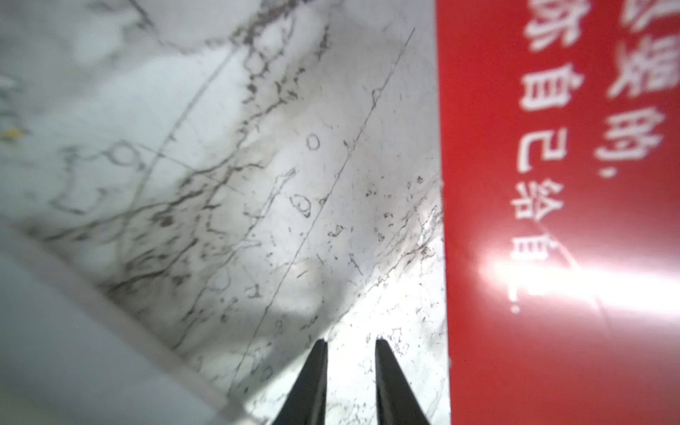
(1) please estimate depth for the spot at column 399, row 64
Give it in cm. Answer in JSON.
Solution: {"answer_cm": 10.0}
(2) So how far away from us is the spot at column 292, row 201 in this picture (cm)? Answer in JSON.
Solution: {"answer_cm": 8.1}
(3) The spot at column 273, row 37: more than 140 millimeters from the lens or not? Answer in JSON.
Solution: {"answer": false}
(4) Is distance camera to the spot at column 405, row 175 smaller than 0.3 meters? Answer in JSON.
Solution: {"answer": true}
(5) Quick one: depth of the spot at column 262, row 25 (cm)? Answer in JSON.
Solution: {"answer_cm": 6.7}
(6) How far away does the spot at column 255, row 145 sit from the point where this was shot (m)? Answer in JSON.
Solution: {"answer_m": 0.072}
